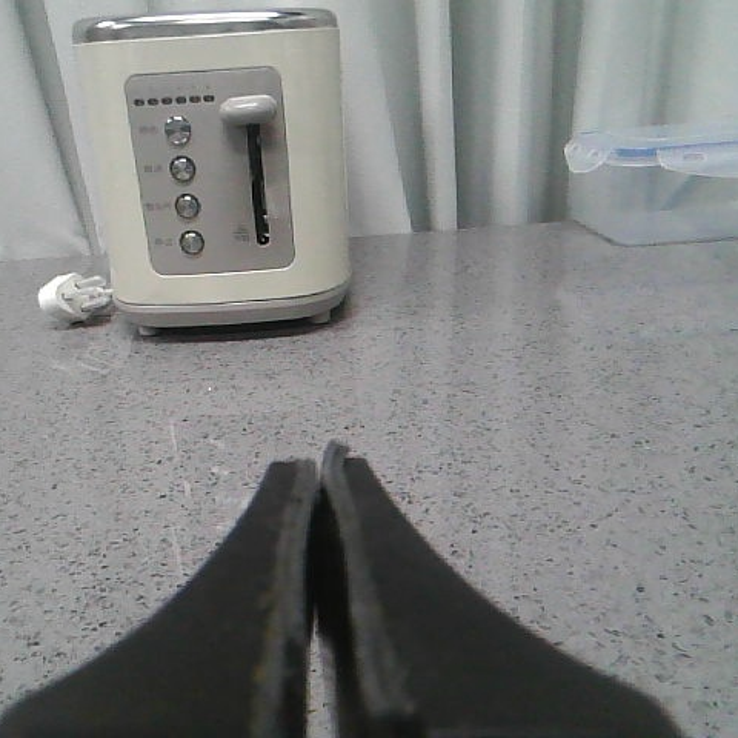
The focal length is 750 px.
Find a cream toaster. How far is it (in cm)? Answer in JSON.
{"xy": [217, 171], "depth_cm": 41.0}
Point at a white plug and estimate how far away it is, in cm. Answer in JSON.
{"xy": [73, 294], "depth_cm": 48.4}
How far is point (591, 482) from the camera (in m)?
0.289
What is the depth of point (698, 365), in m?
0.379
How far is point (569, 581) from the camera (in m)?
0.237
